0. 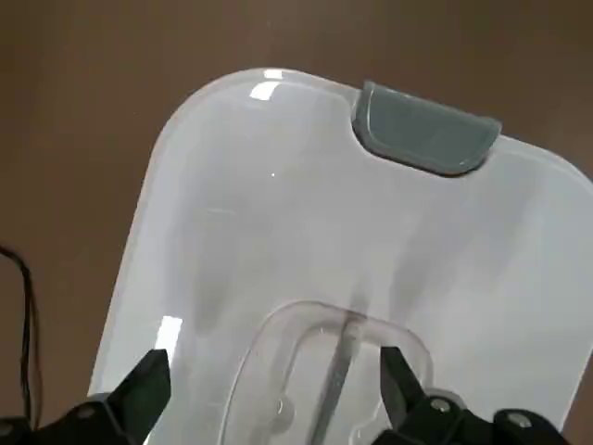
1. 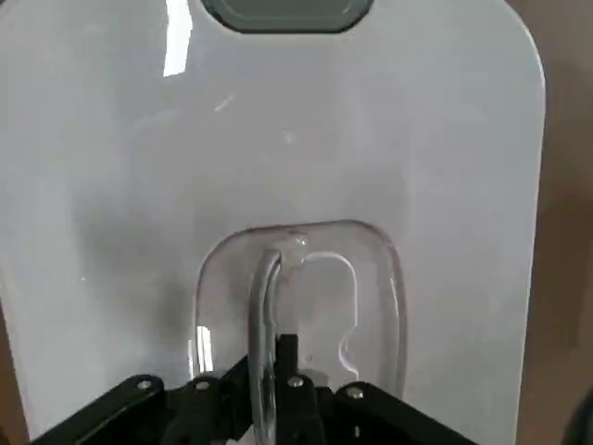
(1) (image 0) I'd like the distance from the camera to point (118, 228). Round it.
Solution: Point (118, 228) lies at roughly 13 inches from the camera.
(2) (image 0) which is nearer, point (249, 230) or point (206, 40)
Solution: When point (249, 230) and point (206, 40) are compared by distance to the camera, the closer is point (249, 230).
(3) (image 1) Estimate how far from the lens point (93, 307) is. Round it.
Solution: The estimated depth of point (93, 307) from the camera is 5 inches.
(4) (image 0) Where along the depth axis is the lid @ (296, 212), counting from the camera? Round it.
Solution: Along the camera's viewing axis, the lid @ (296, 212) is 7 inches out.
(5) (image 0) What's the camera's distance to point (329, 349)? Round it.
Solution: The z-distance from the camera to point (329, 349) is 7 inches.
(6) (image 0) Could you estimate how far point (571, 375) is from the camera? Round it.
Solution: From the lens, point (571, 375) is about 7 inches away.
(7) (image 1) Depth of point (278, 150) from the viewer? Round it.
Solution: In camera coordinates, point (278, 150) has a depth of 6 inches.
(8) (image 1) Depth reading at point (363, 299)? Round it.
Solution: The camera sees point (363, 299) at a depth of 6 inches.
